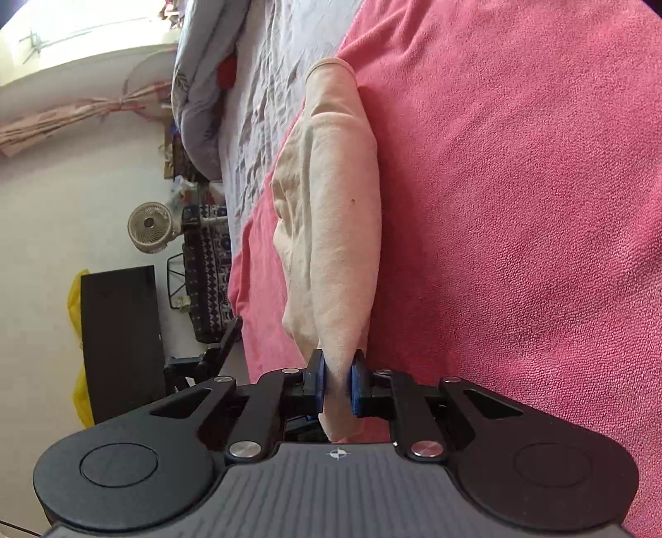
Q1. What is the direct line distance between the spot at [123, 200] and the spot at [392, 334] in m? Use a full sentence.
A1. The vector from the spot at [123, 200] to the spot at [392, 334] has a length of 2.30 m.

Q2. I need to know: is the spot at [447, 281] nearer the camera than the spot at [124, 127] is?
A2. yes

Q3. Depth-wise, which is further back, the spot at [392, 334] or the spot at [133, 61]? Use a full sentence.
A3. Of the spot at [392, 334] and the spot at [133, 61], the one sitting further away is the spot at [133, 61].

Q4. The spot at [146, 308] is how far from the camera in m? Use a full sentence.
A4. Looking through the camera, the spot at [146, 308] is about 1.54 m away.

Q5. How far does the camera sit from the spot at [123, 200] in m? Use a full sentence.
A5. Along the camera's viewing axis, the spot at [123, 200] is 1.75 m out.

